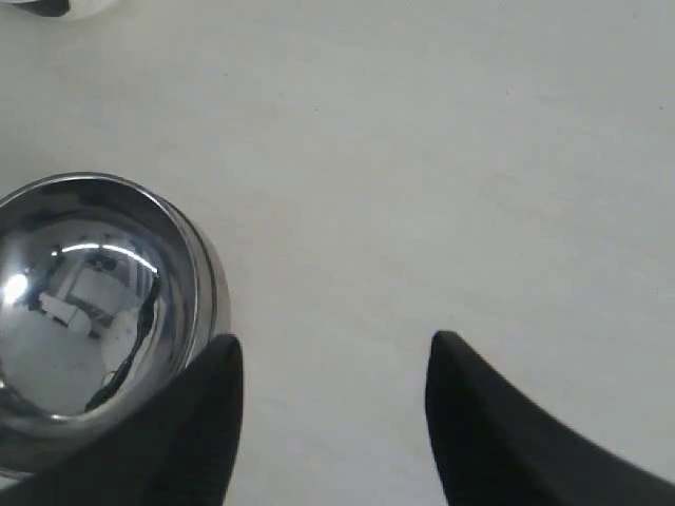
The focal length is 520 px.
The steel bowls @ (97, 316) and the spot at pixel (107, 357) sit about 2.2 centimeters from each other.
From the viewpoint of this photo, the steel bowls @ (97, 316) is 27.0 centimeters away.
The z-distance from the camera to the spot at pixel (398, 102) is 33.5 centimeters.
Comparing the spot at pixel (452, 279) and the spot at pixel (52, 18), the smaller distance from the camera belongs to the spot at pixel (452, 279).
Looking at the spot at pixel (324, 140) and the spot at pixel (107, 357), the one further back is the spot at pixel (324, 140).
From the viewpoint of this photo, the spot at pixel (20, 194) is 25.6 centimeters away.
